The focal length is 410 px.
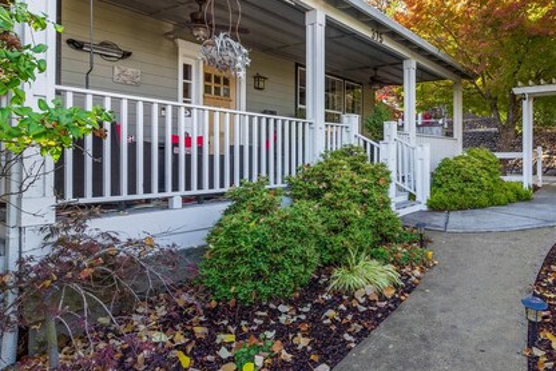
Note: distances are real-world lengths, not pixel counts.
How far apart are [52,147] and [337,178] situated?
2921mm

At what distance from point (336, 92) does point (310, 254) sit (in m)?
7.26

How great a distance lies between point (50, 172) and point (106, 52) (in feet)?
11.7

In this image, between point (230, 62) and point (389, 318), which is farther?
point (230, 62)

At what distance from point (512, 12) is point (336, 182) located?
5.79 meters

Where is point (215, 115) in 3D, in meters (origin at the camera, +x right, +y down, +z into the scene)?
(-0.64, -0.76, 4.39)

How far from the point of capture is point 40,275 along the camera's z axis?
2.80m

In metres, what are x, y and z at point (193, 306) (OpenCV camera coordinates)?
(-0.69, 1.01, 3.63)

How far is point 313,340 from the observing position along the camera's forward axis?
317cm

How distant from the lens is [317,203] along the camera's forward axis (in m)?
4.45

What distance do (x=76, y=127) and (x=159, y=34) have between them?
5.10 m

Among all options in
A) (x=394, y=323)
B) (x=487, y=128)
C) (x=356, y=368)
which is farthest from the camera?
(x=487, y=128)

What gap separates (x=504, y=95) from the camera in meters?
9.40

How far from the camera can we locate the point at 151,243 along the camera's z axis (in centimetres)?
315

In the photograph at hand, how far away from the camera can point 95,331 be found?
337 centimetres

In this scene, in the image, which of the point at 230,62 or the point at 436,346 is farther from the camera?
the point at 230,62

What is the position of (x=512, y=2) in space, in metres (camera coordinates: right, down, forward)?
(4.54, -3.56, 7.16)

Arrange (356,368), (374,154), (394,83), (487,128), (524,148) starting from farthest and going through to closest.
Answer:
(487,128), (394,83), (524,148), (374,154), (356,368)

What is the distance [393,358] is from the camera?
9.44 feet

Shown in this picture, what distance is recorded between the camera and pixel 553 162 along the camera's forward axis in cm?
1278

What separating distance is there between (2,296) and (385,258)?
3315 millimetres

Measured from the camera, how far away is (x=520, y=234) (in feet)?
16.9

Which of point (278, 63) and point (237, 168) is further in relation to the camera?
point (278, 63)
